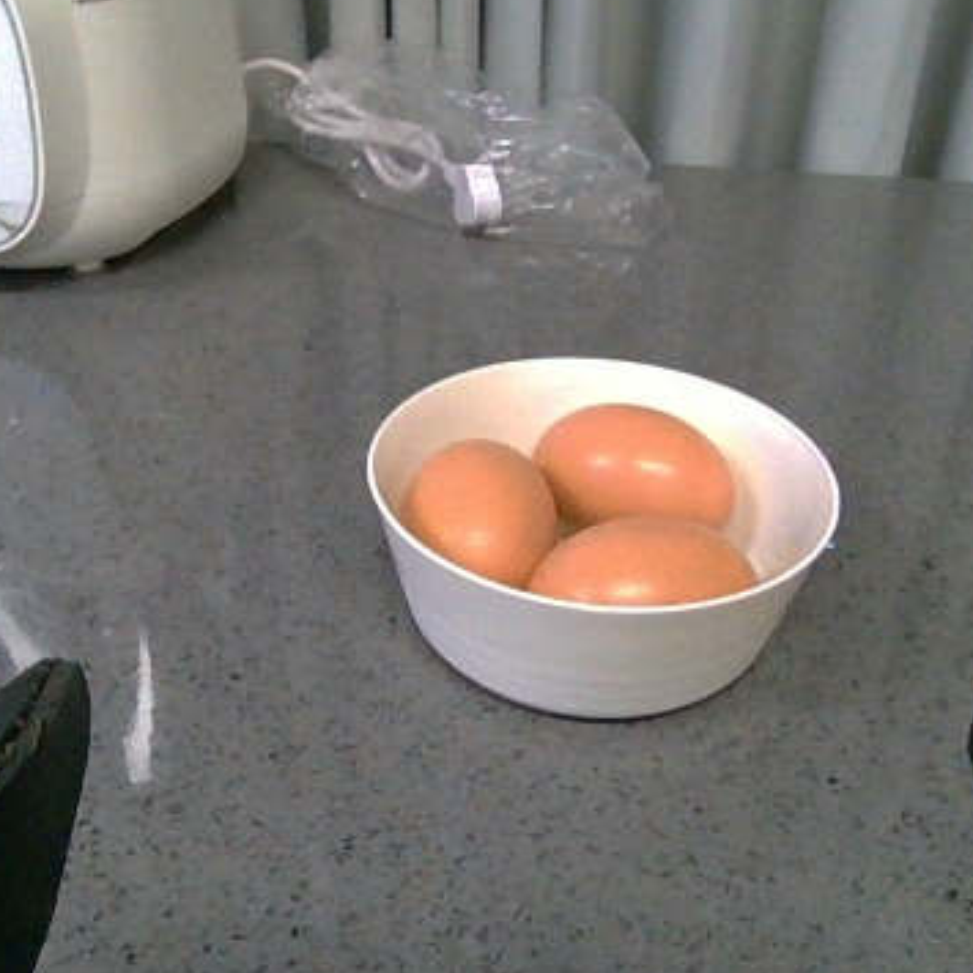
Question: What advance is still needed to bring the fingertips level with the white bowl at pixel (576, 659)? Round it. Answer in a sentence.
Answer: Only counting the approach direction, the white bowl is forward of the fingertip plane by 11 centimeters.

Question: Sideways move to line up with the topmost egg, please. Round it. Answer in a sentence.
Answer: Compared with the fingertips, the topmost egg sits off to the side by 4 centimeters to the right.

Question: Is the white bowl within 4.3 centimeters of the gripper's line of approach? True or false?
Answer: false

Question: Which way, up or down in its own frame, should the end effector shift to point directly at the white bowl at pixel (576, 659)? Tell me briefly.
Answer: Move down.

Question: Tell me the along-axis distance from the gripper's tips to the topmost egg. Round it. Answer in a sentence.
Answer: The topmost egg lies ahead of the gripper tips, along the gripper axis, by 18 centimeters.

